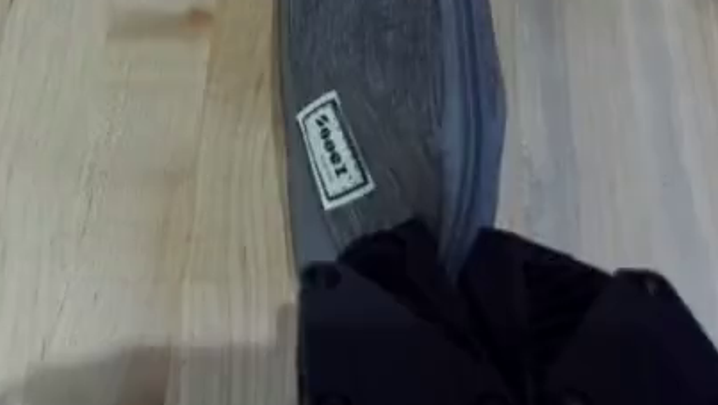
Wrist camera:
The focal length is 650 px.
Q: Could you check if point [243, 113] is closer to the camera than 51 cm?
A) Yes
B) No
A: A)
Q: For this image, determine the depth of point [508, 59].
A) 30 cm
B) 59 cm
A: A)
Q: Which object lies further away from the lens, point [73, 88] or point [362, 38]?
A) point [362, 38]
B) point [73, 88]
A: B)
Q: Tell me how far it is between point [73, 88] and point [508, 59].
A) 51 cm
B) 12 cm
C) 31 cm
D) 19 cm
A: D)
